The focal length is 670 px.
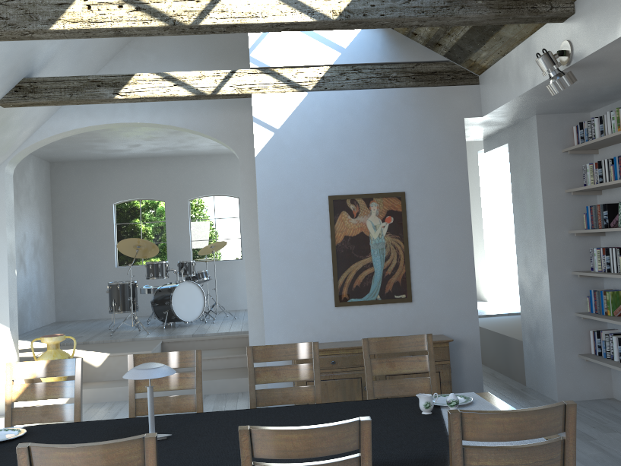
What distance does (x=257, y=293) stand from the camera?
7.56 m

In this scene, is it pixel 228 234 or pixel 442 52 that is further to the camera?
pixel 228 234

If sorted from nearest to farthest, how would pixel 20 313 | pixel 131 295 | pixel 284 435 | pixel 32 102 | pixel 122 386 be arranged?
pixel 284 435, pixel 32 102, pixel 122 386, pixel 131 295, pixel 20 313

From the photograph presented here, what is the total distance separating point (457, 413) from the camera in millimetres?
2409

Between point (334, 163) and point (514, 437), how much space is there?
167 inches

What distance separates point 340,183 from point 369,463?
13.7 ft

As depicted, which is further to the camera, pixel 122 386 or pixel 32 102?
pixel 122 386

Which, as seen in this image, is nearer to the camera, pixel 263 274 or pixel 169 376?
pixel 169 376

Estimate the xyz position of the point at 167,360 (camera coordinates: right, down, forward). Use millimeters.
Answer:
(-909, 811, 4311)

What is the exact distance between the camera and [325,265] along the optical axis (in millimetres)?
6350

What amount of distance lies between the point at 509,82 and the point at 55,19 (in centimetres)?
368

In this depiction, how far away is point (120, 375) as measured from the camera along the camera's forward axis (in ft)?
26.6

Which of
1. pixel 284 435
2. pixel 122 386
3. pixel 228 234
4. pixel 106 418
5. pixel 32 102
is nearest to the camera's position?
pixel 284 435

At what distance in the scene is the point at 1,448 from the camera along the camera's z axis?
3.23m

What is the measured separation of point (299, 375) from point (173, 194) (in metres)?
8.79

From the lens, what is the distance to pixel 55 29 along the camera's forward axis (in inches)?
168

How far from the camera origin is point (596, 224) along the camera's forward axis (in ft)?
20.5

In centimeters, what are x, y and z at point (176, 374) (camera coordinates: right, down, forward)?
(-85, 89, 429)

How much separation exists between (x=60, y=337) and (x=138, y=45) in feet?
11.3

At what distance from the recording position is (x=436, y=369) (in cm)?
607

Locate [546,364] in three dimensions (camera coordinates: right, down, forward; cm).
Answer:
(232, 129, 672)

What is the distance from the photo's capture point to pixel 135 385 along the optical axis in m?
4.23

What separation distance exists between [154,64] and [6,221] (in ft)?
7.79
